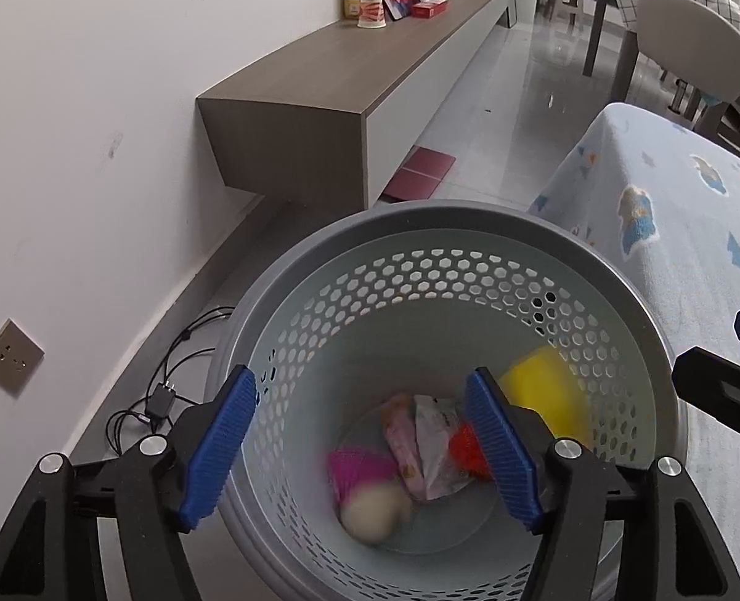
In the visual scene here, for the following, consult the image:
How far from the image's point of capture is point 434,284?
29.2 centimetres

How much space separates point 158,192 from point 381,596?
2.083ft

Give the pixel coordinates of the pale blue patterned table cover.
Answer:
(731,233)

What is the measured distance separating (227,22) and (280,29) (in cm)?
16.7

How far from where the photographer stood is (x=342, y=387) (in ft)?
1.09

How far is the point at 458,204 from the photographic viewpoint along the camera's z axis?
24.6 cm

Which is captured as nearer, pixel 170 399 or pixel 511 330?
pixel 511 330

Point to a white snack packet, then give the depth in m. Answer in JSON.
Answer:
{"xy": [435, 448], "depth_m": 0.349}

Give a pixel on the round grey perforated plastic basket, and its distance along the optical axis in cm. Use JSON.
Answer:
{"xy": [337, 257], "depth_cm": 24.1}

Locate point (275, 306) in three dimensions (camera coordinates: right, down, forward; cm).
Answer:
(-5.5, 0.4, 21.4)

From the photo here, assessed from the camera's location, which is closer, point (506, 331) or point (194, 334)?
point (506, 331)

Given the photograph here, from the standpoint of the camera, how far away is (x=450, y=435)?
35.2cm

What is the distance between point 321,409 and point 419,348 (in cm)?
10.4

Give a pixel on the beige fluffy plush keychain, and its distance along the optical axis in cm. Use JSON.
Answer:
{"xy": [371, 516], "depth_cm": 31.7}

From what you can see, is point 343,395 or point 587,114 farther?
point 587,114

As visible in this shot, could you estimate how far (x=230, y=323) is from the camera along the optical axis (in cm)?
19.2

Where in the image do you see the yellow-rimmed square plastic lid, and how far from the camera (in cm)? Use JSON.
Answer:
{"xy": [543, 399], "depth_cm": 26.1}

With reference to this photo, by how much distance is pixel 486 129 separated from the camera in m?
1.18

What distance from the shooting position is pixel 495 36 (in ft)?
6.63

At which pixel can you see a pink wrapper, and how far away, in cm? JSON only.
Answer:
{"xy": [355, 470], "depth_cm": 35.5}

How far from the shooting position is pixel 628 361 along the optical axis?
20.3cm

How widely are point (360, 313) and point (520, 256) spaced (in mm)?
127

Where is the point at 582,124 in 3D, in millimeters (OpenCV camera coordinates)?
(900, -721, 1276)
